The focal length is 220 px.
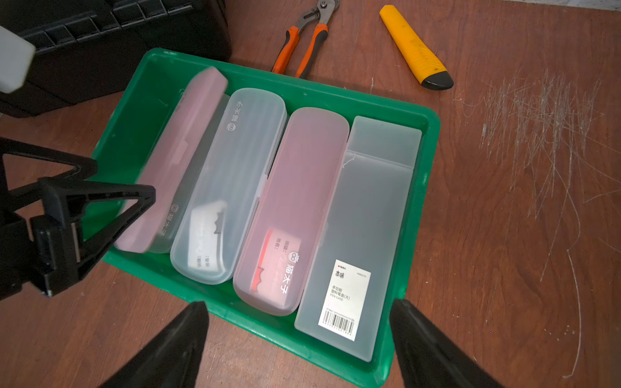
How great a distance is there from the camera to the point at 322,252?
0.700ft

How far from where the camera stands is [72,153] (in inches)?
13.15

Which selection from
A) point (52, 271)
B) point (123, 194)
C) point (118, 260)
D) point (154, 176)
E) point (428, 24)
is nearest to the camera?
point (52, 271)

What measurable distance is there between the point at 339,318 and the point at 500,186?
24.7 cm

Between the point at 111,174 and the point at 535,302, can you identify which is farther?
the point at 111,174

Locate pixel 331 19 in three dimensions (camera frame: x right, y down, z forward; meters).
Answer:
(0.047, -0.258, 0.349)

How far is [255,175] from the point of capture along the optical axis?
0.256m

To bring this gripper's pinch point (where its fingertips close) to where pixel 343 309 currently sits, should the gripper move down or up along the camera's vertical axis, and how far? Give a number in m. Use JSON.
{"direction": "down", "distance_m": 0.049}

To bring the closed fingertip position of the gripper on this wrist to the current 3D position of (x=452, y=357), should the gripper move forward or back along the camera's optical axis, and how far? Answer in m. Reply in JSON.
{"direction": "back", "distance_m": 0.032}

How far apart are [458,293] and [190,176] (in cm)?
34.3

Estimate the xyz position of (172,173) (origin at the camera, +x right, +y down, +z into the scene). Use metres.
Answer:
(-0.158, -0.021, 0.265)

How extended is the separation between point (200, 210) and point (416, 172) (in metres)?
0.237

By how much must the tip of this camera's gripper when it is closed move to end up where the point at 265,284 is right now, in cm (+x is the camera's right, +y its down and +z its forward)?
(-3.8, 3.8, 12.8)

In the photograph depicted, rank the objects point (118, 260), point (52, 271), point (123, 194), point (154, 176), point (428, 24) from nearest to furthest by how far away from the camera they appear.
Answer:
point (52, 271), point (123, 194), point (118, 260), point (154, 176), point (428, 24)

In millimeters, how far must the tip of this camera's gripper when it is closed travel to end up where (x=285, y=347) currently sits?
125

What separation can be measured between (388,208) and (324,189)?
0.224 feet

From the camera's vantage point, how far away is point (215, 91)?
276 mm

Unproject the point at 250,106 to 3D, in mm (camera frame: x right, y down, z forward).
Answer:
(-65, -100, 275)

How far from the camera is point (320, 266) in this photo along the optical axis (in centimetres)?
21.0

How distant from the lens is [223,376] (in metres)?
0.244

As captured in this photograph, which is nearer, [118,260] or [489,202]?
[118,260]

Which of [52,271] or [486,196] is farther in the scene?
[486,196]

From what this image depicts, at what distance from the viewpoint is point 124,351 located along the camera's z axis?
26.0 cm

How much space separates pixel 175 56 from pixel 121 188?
7.55 inches

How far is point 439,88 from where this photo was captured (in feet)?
0.960

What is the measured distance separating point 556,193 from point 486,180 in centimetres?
7.6

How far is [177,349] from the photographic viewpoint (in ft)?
0.241
